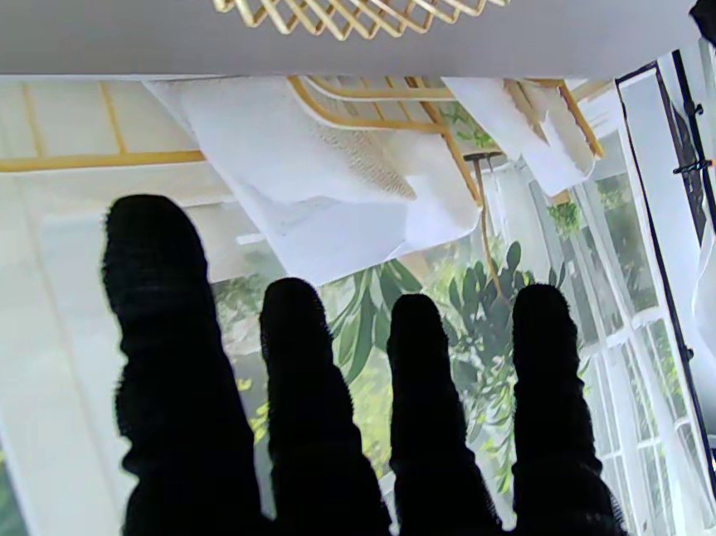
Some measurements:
Q: the depth at the point at [46, 372]?
A: 13.8 inches
Q: how far is the point at [53, 435] from the point at [5, 488] in real life
A: 1.5 inches
Q: what's the real distance the point at [404, 123] to the point at [455, 164]
A: 4.5 inches
Q: Farther one, the point at [455, 164] or the point at [53, 435]?
A: The point at [455, 164]
Q: Is the point at [26, 328] nearer to the point the photo was taken from than the point at [355, 166]? (Y/N)
A: Y
Q: How far into the scene is the point at [5, 488], counting from the camera?
A: 13.0 inches
